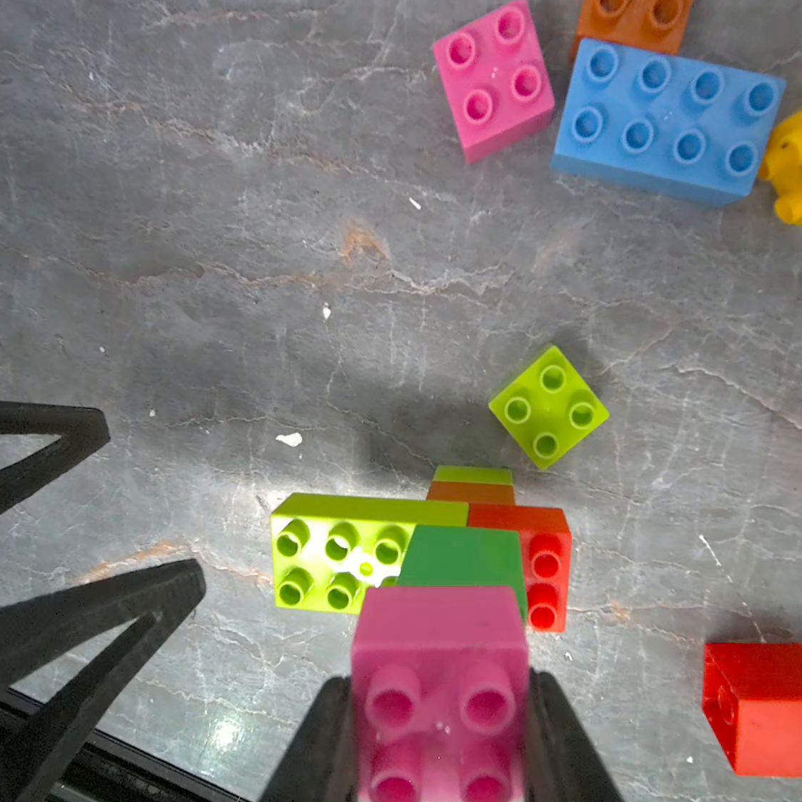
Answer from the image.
Question: If you measured from the camera, would the pink brick at pixel (436, 631) or the table at pixel (62, 185) be closer?
A: the pink brick
B: the table
Answer: A

Question: What depth does the camera see the blue brick at pixel (663, 116) at?
A: 272 millimeters
B: 83 millimeters
C: 151 millimeters
Answer: C

Question: Can u tell how long the blue brick at pixel (663, 116) is
A: 63 millimeters
B: 301 millimeters
C: 138 millimeters
D: 29 millimeters
Answer: A

